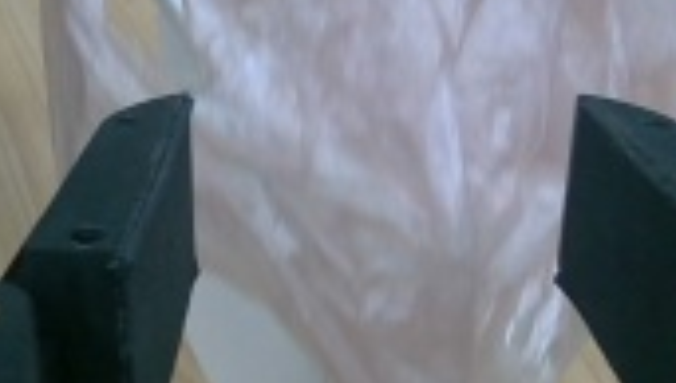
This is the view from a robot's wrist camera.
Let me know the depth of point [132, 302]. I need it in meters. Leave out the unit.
0.073
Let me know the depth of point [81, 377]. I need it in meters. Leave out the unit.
0.073
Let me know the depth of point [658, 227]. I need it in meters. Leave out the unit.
0.083
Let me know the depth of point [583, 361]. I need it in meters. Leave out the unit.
0.308
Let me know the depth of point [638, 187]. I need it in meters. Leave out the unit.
0.087
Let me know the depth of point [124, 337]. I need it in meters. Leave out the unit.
0.072
